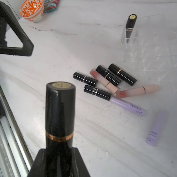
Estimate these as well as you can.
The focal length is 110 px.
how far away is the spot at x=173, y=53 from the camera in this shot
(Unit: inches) around 14.8 in
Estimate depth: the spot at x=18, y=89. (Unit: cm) around 37.8 cm
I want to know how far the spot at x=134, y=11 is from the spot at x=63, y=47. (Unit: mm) around 264 mm
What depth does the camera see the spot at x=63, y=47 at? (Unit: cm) around 41.9 cm
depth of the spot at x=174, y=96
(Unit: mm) around 340 mm
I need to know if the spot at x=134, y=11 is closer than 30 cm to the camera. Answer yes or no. no
